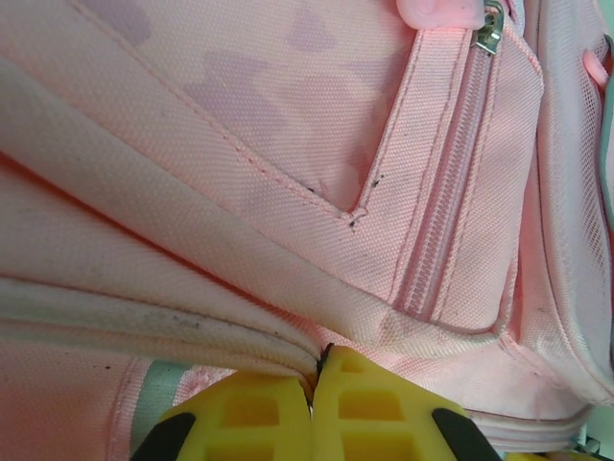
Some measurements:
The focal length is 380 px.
the point at x=298, y=404 camera distance: 6.5cm
true distance the point at x=242, y=265 to the point at x=254, y=410: 2.6cm
the point at x=254, y=410 camera distance: 6.8cm
the point at x=153, y=168 camera depth: 6.2cm
3D distance between the point at x=153, y=168 and the point at x=196, y=218: 1.1cm
measured depth of the point at x=242, y=265: 7.3cm
camera depth of the point at x=193, y=254: 6.9cm
